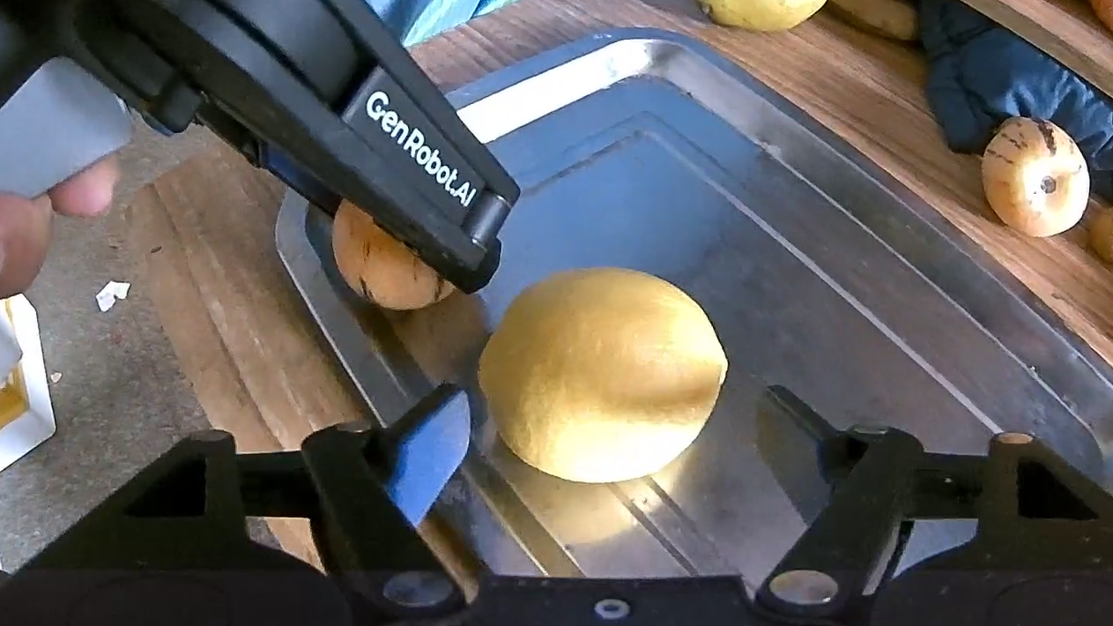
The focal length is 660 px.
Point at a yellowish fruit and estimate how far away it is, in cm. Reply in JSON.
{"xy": [602, 370], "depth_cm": 12.0}
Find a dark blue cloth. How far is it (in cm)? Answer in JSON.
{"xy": [989, 76], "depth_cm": 28.0}
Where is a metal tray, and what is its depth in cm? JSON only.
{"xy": [650, 155], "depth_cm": 26.0}
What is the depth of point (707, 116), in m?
0.278
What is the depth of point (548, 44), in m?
0.308
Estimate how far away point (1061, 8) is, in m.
0.272
